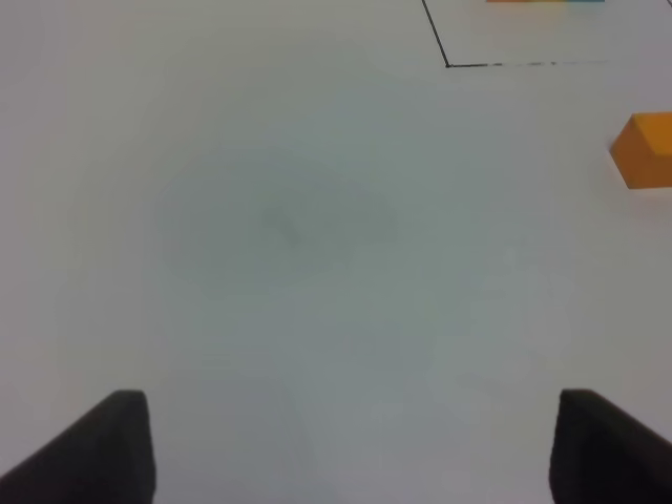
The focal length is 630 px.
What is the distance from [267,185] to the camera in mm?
422

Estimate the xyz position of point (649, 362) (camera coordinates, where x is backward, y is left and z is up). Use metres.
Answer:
(-0.366, -0.175, -0.061)

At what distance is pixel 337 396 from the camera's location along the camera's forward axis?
1.099 feet

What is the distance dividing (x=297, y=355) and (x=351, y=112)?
20.5 cm

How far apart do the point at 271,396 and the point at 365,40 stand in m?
0.321

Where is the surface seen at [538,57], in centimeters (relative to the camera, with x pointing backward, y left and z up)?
(-53.1, -16.2, 16.4)

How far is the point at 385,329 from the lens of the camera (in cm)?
36.3

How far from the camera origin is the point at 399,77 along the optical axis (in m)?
0.501

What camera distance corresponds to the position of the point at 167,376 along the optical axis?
333 millimetres

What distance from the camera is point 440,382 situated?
1.134ft

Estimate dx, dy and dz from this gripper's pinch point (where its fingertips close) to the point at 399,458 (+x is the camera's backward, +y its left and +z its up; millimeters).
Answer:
(-194, -25, -70)

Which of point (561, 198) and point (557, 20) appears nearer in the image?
point (561, 198)

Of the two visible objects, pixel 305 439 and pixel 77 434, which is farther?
pixel 305 439

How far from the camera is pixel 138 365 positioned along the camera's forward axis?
1.101 feet

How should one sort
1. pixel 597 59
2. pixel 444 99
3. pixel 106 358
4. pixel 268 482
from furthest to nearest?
pixel 597 59 > pixel 444 99 > pixel 106 358 > pixel 268 482

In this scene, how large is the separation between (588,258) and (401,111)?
0.563ft

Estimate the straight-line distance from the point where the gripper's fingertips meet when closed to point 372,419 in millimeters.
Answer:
213

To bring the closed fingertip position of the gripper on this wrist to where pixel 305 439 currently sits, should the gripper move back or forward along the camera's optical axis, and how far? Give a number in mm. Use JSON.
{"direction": "forward", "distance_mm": 196}

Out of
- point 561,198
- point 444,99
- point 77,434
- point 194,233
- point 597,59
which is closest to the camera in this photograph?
point 77,434

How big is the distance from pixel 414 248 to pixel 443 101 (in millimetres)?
147

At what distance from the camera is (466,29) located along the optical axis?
546mm

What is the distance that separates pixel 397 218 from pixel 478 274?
63mm

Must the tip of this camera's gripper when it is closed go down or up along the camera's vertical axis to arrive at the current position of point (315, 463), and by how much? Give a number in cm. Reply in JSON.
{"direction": "down", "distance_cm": 7.1}

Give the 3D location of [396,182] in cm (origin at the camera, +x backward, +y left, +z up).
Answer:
(-43.4, -3.7, 5.0)

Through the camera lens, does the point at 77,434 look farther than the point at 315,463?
No

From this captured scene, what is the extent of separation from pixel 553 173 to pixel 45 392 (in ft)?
1.143

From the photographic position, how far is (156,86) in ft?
1.546
